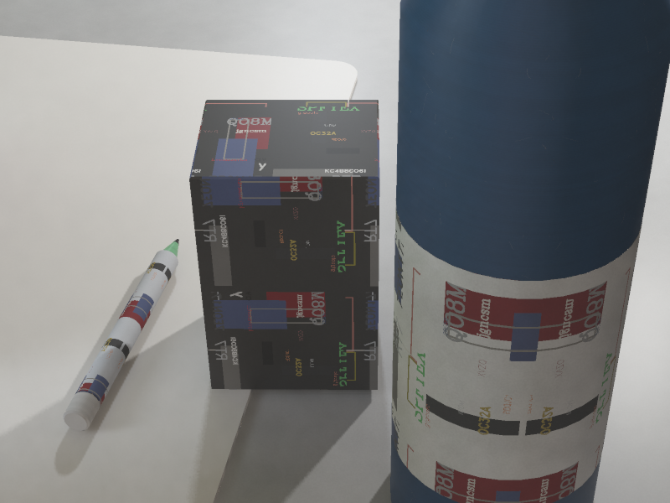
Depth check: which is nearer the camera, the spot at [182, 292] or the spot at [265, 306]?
Looking at the spot at [182, 292] and the spot at [265, 306], the camera sits closer to the spot at [265, 306].
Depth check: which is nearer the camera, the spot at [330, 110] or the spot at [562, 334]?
Looking at the spot at [330, 110] and the spot at [562, 334], the camera sits closer to the spot at [562, 334].
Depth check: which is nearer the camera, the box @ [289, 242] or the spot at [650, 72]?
Looking at the box @ [289, 242] and the spot at [650, 72], the camera sits closer to the spot at [650, 72].
